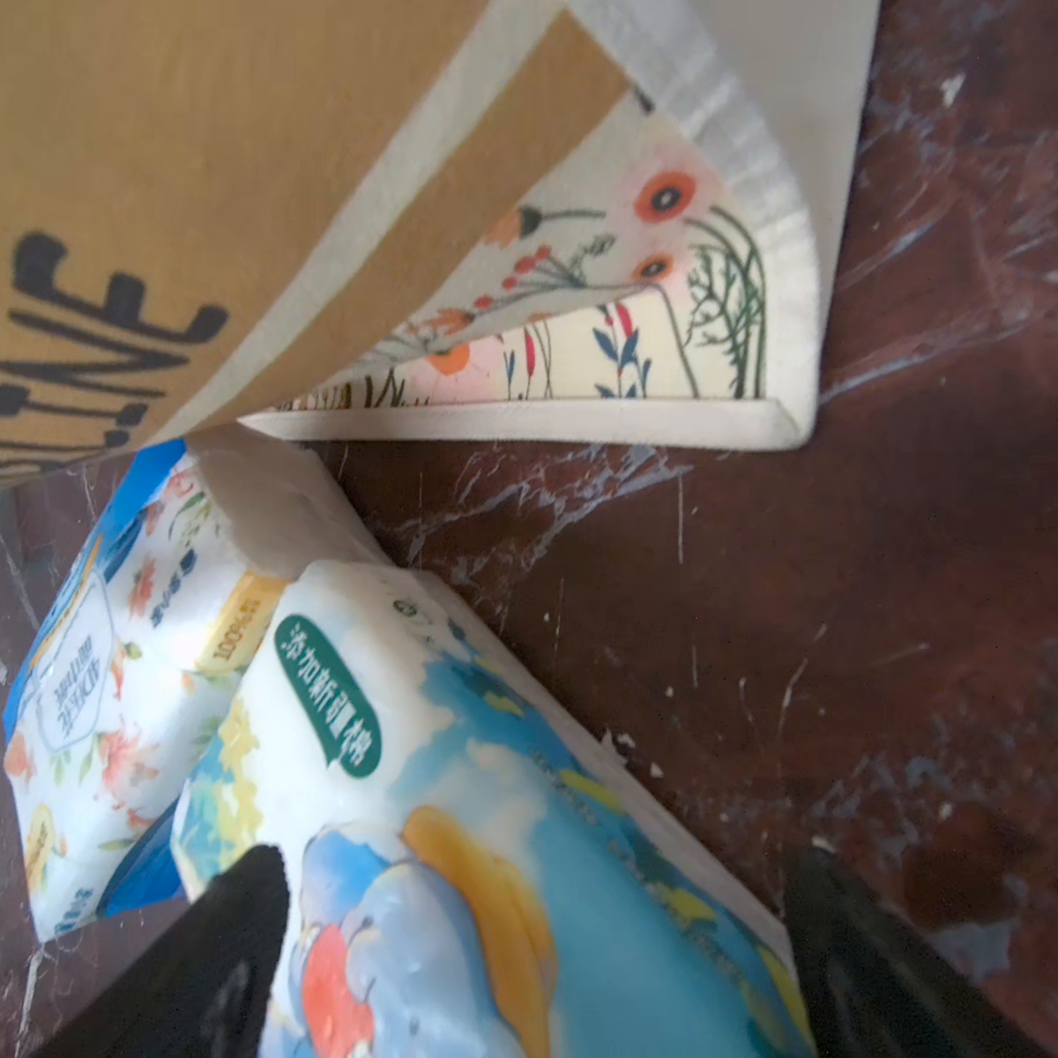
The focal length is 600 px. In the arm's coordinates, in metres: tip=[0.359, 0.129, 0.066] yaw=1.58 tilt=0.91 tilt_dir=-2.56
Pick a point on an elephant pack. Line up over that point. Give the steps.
Elephant pack: at (482, 825)
Spot straight below the gripper: (534, 871)
Offset right in the image ≈ -0.009 m
Offset up in the image ≈ 0.006 m
Image right, in the arm's axes = (cos(yaw), sin(yaw)) = (cos(1.58), sin(1.58)) = (-0.009, 1.000)
Image up, in the arm's axes = (-sin(yaw), cos(yaw)) = (-1.000, -0.009)
Move = offset right × image right + offset up × image up = -0.009 × (-0.009, 1.000) + 0.006 × (-1.000, -0.009) = (-0.006, -0.009) m
Goal = tip + move = (0.359, 0.129) + (-0.006, -0.009) = (0.353, 0.120) m
Length of the move = √((-0.006)² + (-0.009)²) = 0.011 m
Lined up already (within 0.02 m)? 0.011 < 0.02, so yes
